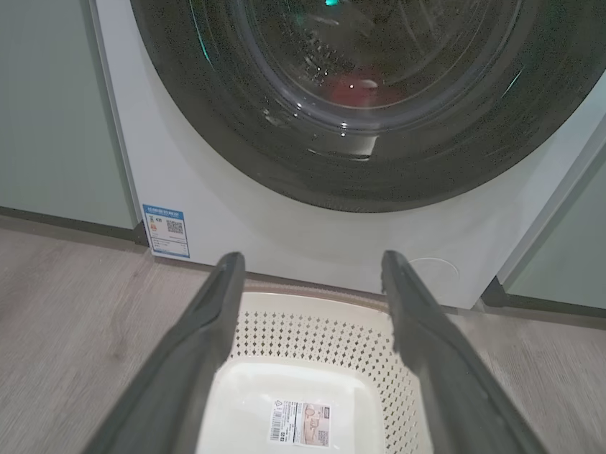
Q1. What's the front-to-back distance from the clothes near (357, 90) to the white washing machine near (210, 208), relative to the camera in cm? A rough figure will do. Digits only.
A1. 15

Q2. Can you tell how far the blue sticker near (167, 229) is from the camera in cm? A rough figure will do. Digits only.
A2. 64

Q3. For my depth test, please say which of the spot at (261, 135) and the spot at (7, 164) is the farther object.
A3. spot at (7, 164)

